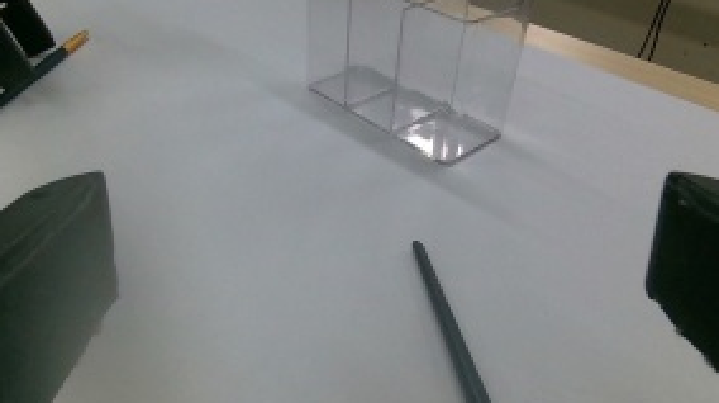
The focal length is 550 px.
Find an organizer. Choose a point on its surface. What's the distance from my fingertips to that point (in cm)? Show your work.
Where the fingertips would meet: at (371, 185), depth ≈ 11.2 cm
Organizer: at (421, 6), depth ≈ 28.1 cm
Forward = object depth - fingertip depth = 28.1 - 11.2 = 16.9 cm
Right of the fingertips ≈ 3.9 cm
Down from the fingertips ≈ -8.2 cm
Total distance = √(forward² + right² + down²) = √(16.9² + 3.9² + (-8.2)²) = 19.2 cm
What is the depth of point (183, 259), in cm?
24.6
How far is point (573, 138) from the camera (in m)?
0.342
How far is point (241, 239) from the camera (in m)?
0.258
